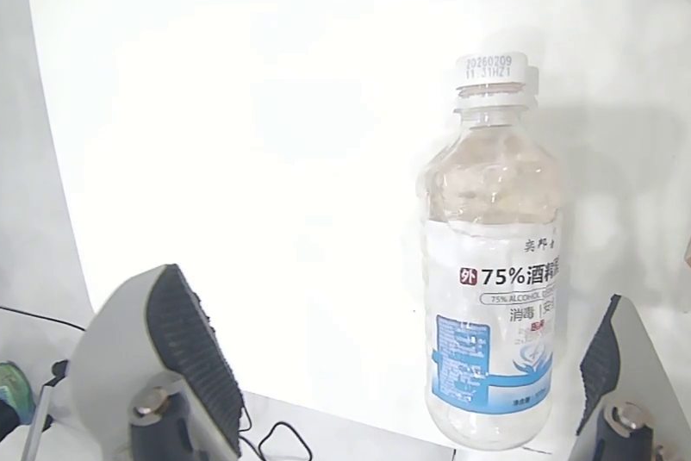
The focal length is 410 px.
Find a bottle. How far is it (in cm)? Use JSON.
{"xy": [489, 195], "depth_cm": 16.1}
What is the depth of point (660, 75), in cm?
17.7
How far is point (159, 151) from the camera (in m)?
0.260
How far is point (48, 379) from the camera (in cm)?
143.3
